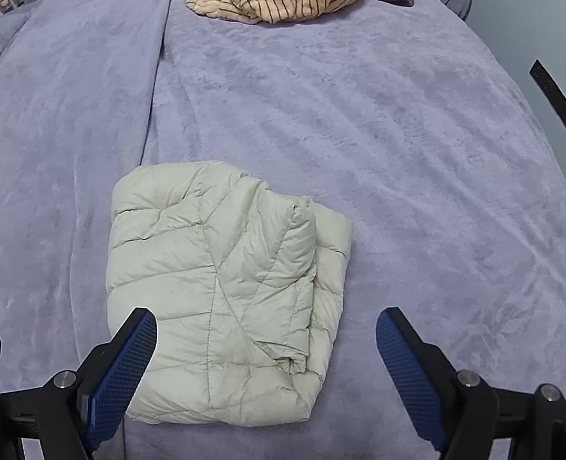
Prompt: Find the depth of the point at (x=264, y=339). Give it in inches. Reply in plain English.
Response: In this image, the depth of the point at (x=264, y=339) is roughly 10.7 inches.

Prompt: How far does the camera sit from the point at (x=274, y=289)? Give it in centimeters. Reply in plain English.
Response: In camera coordinates, the point at (x=274, y=289) has a depth of 28.6 centimeters.

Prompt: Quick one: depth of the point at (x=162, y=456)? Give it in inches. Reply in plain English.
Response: In camera coordinates, the point at (x=162, y=456) has a depth of 11.5 inches.

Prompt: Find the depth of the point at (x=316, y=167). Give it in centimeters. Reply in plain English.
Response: The point at (x=316, y=167) is at a depth of 43.2 centimeters.

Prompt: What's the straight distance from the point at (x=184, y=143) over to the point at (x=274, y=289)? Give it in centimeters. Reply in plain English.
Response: The point at (x=184, y=143) and the point at (x=274, y=289) sit about 27.7 centimeters from each other.

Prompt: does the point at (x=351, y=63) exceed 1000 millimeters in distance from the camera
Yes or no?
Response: no

